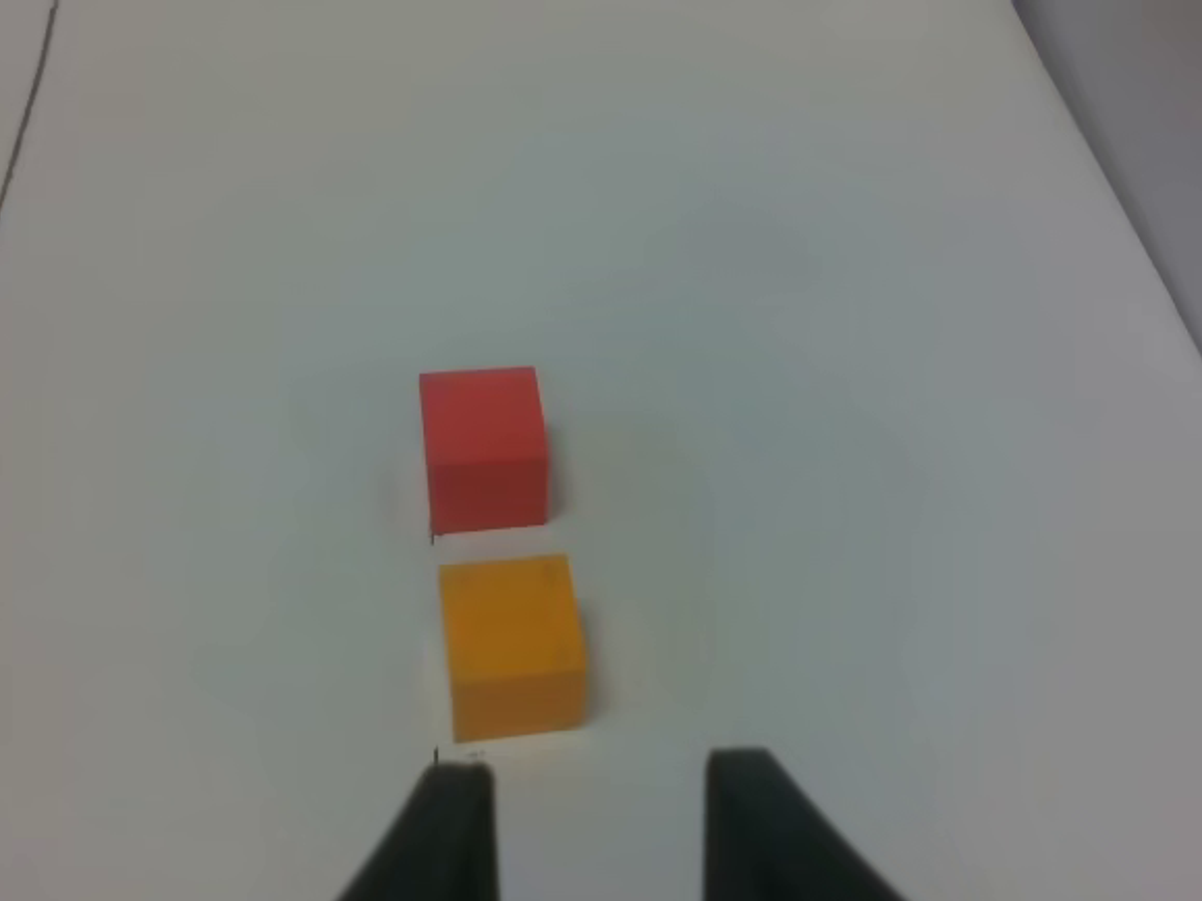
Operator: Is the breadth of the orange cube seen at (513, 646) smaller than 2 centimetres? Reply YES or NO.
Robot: NO
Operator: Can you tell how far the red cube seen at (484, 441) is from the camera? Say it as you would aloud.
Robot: forty centimetres
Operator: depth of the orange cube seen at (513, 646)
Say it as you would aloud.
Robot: thirty-six centimetres
